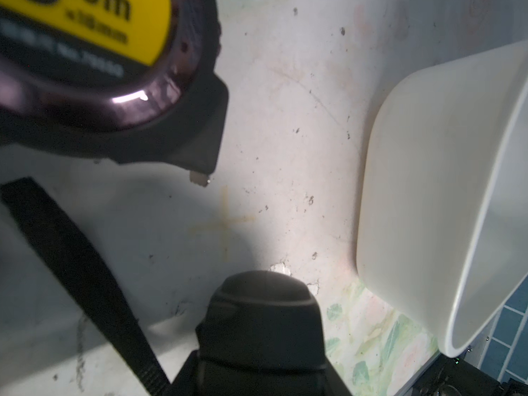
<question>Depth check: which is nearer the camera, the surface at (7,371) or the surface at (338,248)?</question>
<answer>surface at (7,371)</answer>
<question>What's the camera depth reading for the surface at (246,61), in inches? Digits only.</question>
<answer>3.8</answer>
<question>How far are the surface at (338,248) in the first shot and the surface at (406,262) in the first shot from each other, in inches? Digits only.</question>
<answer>1.6</answer>
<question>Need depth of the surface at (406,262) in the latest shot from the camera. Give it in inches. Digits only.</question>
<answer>5.1</answer>
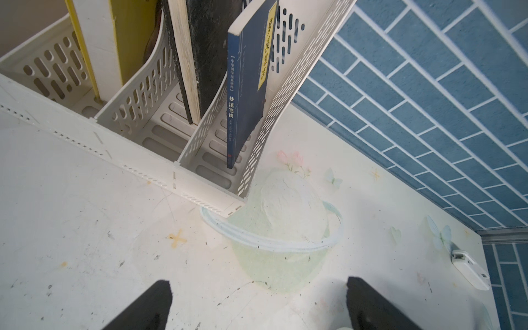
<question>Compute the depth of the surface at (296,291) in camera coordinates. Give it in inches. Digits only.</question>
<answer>11.4</answer>
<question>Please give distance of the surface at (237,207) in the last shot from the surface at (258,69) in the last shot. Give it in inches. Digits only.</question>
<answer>6.3</answer>
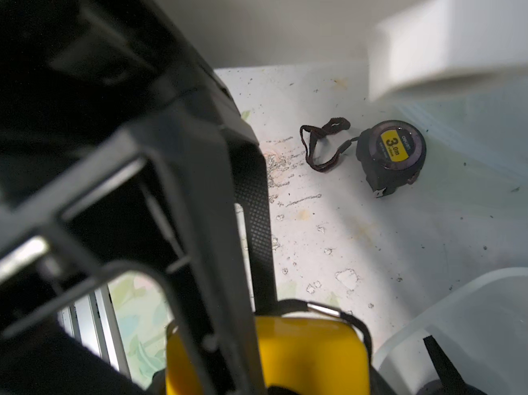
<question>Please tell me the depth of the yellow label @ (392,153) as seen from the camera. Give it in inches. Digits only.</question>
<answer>10.4</answer>
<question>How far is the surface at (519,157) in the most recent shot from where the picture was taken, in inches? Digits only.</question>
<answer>10.8</answer>
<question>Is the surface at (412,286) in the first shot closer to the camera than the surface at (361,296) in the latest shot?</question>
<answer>yes</answer>
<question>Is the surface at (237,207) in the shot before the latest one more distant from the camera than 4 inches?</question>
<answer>yes</answer>
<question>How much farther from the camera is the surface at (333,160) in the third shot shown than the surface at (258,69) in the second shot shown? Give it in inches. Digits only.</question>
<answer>3.5</answer>
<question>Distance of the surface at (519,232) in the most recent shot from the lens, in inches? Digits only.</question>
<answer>9.8</answer>
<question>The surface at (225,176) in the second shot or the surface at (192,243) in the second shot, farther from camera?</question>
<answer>surface at (225,176) in the second shot</answer>
